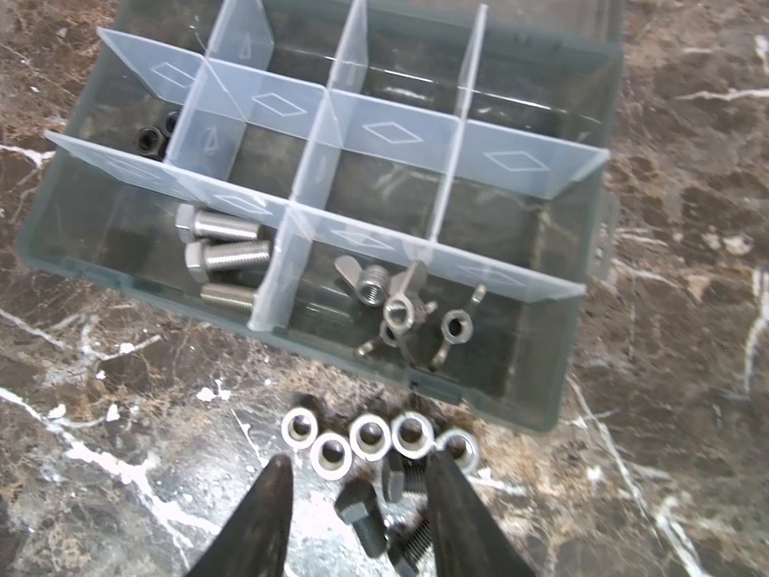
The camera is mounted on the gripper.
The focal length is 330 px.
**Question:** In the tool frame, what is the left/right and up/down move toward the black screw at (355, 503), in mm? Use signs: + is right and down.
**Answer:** [-1, 87]

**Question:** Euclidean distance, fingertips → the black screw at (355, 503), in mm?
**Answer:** 97

